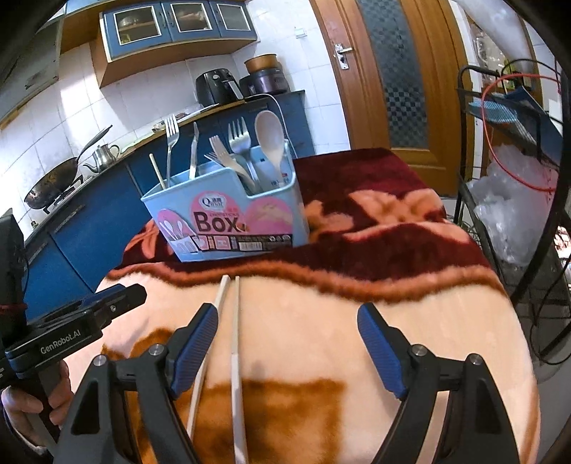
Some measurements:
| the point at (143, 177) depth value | 67.4 cm |
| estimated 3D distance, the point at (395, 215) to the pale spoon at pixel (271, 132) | 17.7 cm |
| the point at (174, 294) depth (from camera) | 22.7 cm |
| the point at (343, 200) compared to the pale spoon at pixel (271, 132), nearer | The pale spoon at pixel (271, 132) |
